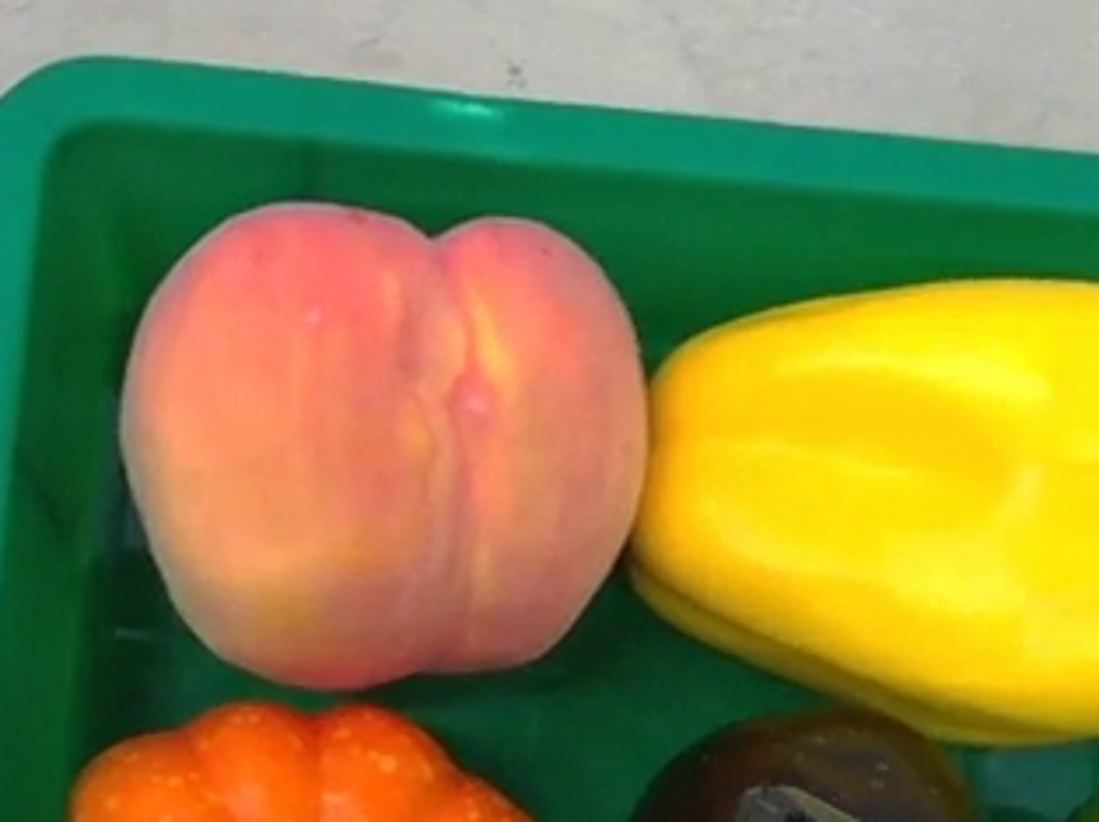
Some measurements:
1. To pick up the peach near (390, 411), how wide is it across?
Maybe 75 millimetres.
2. What's the depth of the yellow pepper near (964, 459) in this frame?
It's 219 millimetres away.
